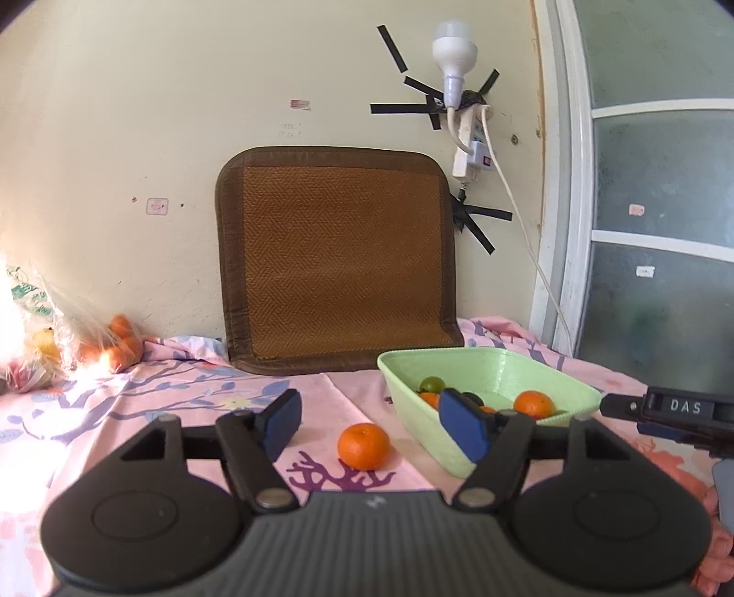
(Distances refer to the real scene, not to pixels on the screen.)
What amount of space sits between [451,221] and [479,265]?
11.8cm

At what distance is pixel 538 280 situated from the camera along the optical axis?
69.5cm

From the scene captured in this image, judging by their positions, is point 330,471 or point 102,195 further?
point 102,195

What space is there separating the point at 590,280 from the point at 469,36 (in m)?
0.510

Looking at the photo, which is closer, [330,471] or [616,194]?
[330,471]

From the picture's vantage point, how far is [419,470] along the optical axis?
22.6 centimetres

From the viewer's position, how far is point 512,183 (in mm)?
624

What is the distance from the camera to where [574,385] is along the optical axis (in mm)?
276

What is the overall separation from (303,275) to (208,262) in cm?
13.8

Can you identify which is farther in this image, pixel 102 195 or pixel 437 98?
pixel 437 98

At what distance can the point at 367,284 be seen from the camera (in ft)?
1.688

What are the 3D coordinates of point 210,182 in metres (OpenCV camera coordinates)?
(-0.229, -0.185, 0.409)

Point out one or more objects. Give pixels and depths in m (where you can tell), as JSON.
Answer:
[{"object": "loose orange", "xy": [364, 447], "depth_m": 0.218}, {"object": "light green basket", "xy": [500, 368], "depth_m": 0.364}, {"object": "green fruit", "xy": [432, 382], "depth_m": 0.327}, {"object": "pink floral cloth", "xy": [184, 404], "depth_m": 0.280}, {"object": "glass door", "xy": [661, 207]}, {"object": "brown woven mat", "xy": [340, 257], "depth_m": 0.494}]

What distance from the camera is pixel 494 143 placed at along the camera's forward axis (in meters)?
0.588

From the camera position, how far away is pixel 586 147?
21.59 inches

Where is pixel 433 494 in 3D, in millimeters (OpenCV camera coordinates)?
(11, 35, 61)

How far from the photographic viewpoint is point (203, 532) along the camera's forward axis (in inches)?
1.84

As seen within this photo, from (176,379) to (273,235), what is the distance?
0.760 feet
